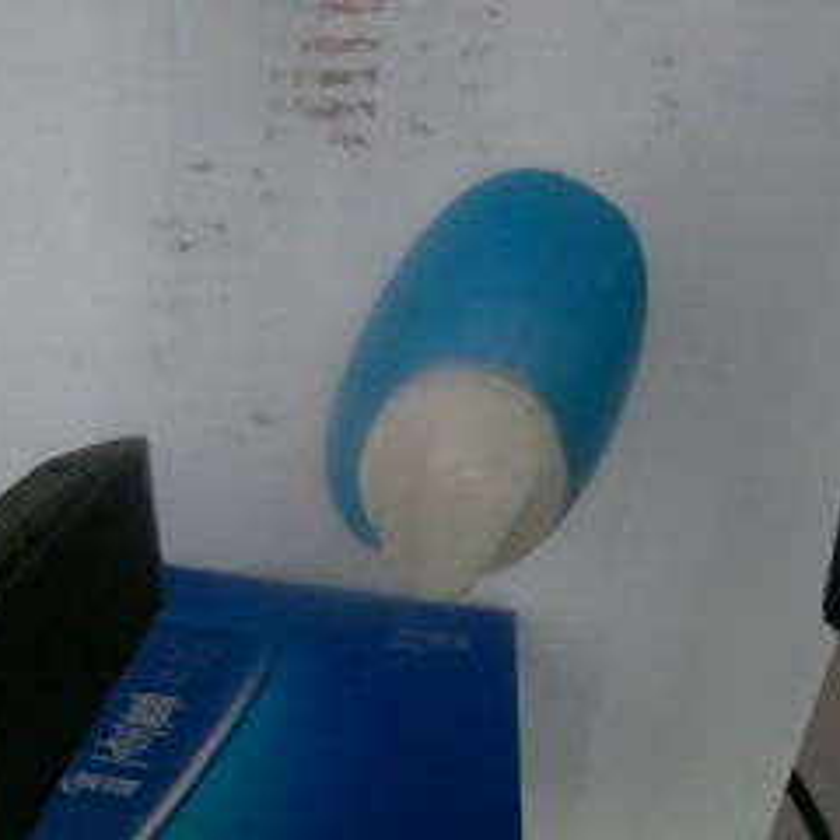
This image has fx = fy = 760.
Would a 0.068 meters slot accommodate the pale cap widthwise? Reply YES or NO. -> YES
